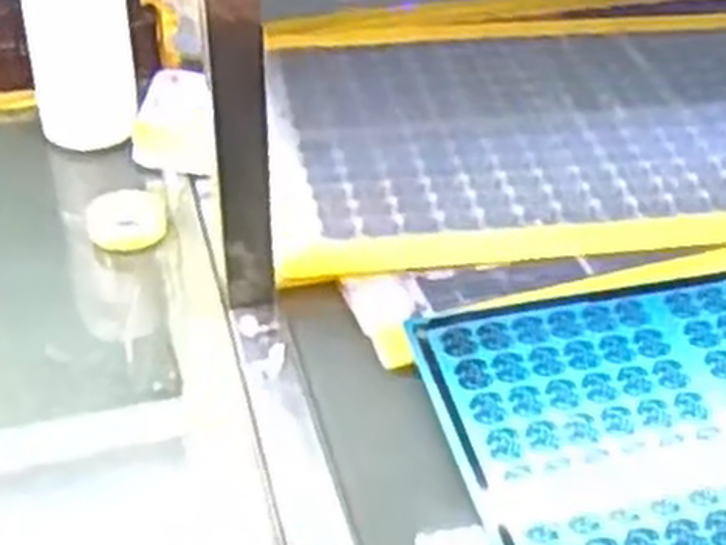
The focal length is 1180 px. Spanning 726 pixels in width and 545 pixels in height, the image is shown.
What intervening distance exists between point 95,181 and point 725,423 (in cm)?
46.8

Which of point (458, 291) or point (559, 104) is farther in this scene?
point (559, 104)

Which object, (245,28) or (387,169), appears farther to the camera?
(387,169)

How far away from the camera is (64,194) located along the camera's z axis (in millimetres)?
854

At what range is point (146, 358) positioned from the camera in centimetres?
66.9

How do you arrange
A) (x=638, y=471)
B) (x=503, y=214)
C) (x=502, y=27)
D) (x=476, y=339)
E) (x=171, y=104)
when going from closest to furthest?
(x=638, y=471) → (x=476, y=339) → (x=503, y=214) → (x=171, y=104) → (x=502, y=27)

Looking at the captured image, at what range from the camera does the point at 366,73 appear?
0.926 m

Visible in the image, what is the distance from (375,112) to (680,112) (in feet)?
0.765

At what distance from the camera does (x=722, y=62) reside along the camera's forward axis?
95.0 cm

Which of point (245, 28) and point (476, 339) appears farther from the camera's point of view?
point (476, 339)

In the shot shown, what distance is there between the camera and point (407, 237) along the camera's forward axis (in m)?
0.740

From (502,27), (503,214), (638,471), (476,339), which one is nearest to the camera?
(638,471)

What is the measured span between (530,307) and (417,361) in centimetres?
8.2

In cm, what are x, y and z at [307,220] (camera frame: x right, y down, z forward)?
(-3.5, -3.3, 76.0)

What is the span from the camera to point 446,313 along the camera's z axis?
27.29 inches

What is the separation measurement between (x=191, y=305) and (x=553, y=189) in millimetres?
255

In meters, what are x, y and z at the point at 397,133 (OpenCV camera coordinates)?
(0.025, -0.100, 0.848)

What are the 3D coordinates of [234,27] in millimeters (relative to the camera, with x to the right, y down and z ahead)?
(-65, -124, 601)

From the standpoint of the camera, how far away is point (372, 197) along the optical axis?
2.559ft

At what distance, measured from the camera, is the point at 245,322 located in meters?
0.694

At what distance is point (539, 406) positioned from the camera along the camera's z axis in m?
0.636

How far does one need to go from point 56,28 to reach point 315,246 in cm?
23.6

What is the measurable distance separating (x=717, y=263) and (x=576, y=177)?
123mm
